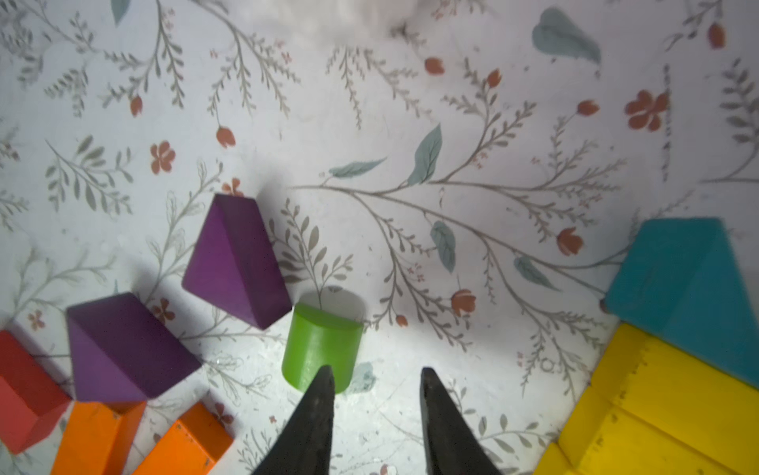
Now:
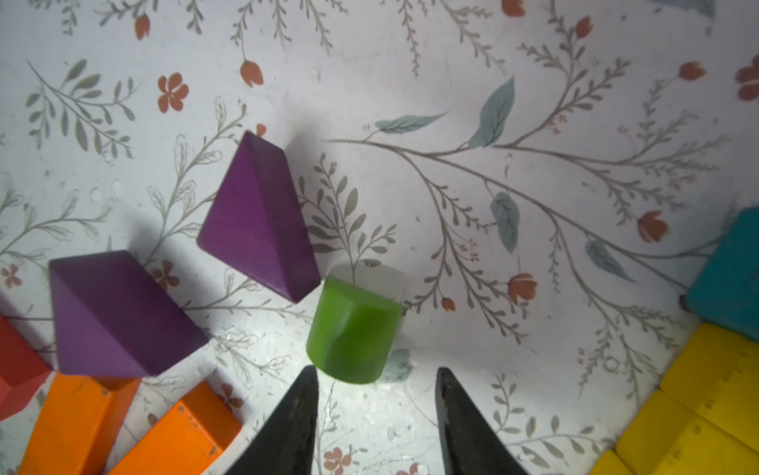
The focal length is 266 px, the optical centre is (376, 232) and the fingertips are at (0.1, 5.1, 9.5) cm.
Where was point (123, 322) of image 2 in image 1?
[128, 354]
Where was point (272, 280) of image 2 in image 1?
[243, 312]
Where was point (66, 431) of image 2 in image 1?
[84, 452]
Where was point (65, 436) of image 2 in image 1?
[83, 457]
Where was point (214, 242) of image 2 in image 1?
[195, 283]
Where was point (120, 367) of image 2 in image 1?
[126, 393]
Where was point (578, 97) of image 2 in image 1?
[495, 136]
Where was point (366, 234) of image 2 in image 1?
[328, 265]
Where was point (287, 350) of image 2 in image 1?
[268, 369]
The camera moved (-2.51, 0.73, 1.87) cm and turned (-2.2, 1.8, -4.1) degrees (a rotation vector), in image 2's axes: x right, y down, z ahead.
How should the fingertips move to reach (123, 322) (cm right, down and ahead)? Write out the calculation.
Same point in image 1: (128, 354)
Lens distortion: small
Corrected for the turn = (128, 354) rotated by (2.2, -1.8, 4.1) degrees = (108, 327)
Parallax in x = 108 − 123 = -15 px
Pixels from centre = 108 − 376 = -268 px
Depth = (focal length × move right − pixels from centre × move ahead) / parallax = (266 × (-2.51) − (-268) × 1.87) / (-15) = (-667.66 − (-501.16)) / (-15) = -166.5 / (-15) = 11.1 cm
Right of the camera ≈ -10.6 cm
Down from the camera ≈ 3.5 cm
From the fingertips = (right, down, depth) − fingertips = (-10.6, 3.5, 11.1) − (0.1, 5.1, 9.5) = (-10.7, -1.6, 1.6) cm
Between the fingers? no
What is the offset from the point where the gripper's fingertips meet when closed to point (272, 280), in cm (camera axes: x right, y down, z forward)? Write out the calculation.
Same point in image 1: (243, 312)
Lens distortion: small
Corrected for the turn = (243, 312) rotated by (2.2, -1.8, 4.1) degrees = (229, 292)
Parallax in x = 229 − 272 = -43 px
Pixels from centre = 229 − 376 = -147 px
Depth = (focal length × move right − pixels from centre × move ahead) / parallax = (266 × (-2.51) − (-147) × 1.87) / (-43) = (-667.66 − (-274.89)) / (-43) = -392.77 / (-43) = 9.1 cm
Right of the camera ≈ -3.6 cm
Down from the camera ≈ 1.5 cm
From the fingertips = (right, down, depth) − fingertips = (-3.6, 1.5, 9.1) − (0.1, 5.1, 9.5) = (-3.7, -3.6, -0.4) cm
Between the fingers? no
